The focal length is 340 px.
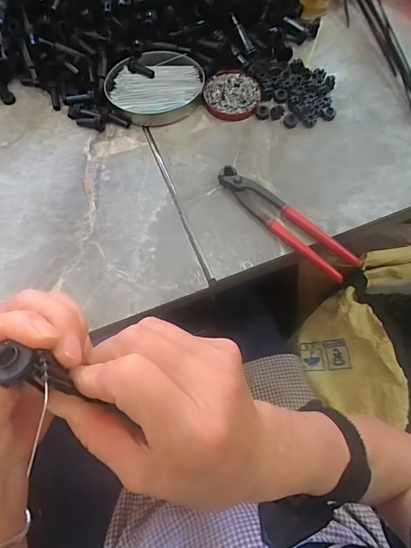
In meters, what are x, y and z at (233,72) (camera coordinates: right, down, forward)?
(0.042, -0.297, 0.507)

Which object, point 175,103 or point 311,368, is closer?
point 175,103

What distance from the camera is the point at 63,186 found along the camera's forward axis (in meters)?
0.444

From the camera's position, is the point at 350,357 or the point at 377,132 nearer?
the point at 377,132

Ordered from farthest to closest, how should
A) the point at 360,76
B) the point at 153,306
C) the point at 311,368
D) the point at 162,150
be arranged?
the point at 311,368 → the point at 360,76 → the point at 162,150 → the point at 153,306

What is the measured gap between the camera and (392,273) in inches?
22.88

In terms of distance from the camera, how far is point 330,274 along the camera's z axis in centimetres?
40.5

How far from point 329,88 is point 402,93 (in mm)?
105

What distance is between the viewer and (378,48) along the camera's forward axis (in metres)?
0.524

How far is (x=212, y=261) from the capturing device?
0.416m

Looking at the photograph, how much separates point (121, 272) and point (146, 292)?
0.127ft

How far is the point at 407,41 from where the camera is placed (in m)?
0.569

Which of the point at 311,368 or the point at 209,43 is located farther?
the point at 311,368

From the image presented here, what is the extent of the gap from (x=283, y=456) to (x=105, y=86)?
491 mm

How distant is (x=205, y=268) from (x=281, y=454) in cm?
24.1

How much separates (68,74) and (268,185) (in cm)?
31.8

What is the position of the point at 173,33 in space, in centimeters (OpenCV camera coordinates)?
(-4.6, -34.7, 49.5)

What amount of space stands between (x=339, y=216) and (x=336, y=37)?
328 mm

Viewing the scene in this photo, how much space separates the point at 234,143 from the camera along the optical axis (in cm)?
47.9

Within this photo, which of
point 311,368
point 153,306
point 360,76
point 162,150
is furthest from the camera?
point 311,368

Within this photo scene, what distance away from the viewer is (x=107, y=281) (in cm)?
40.2

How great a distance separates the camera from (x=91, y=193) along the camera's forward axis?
0.442 metres

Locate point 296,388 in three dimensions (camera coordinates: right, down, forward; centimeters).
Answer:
(15.0, 18.9, 56.7)
